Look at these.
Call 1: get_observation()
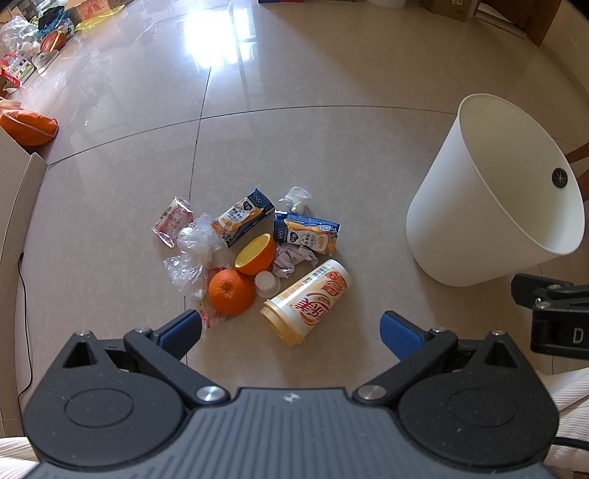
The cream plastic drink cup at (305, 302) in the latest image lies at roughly 403 mm from the camera.
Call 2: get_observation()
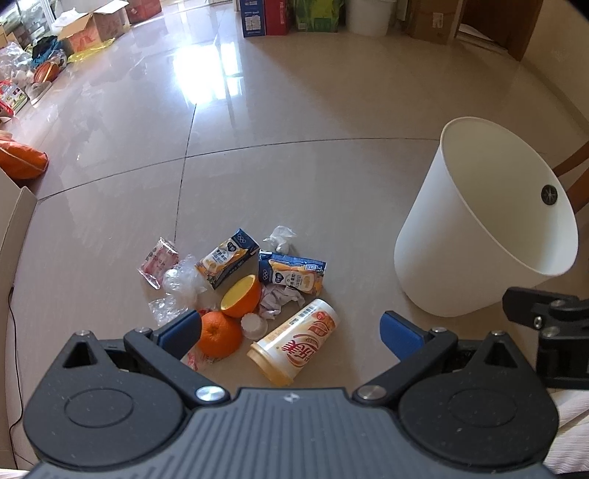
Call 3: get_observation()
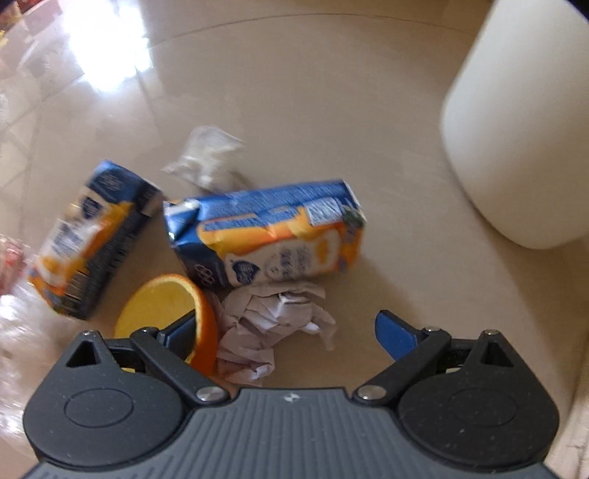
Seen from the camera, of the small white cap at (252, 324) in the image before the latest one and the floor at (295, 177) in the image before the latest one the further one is the floor.
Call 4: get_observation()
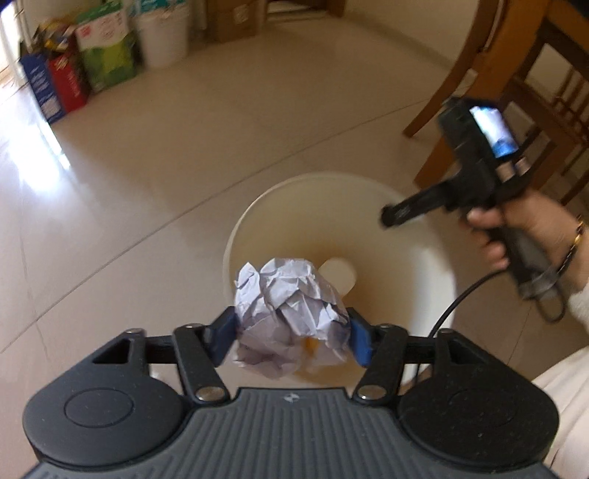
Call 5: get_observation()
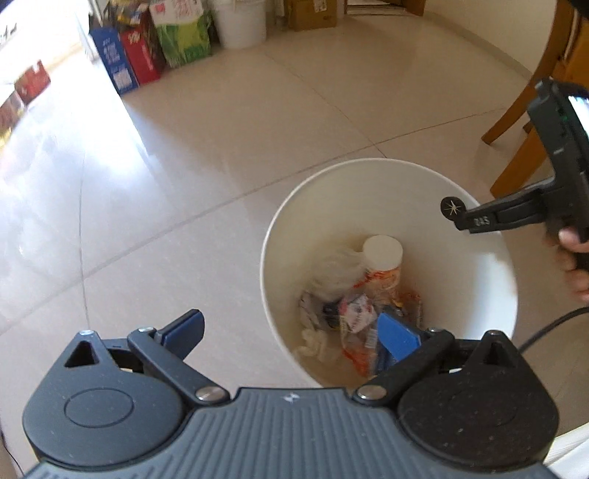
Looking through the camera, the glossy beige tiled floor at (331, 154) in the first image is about 552 mm away.
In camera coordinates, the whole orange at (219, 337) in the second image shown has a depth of 417 mm.
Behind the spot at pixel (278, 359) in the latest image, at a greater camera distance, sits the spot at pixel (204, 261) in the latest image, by 80 mm.
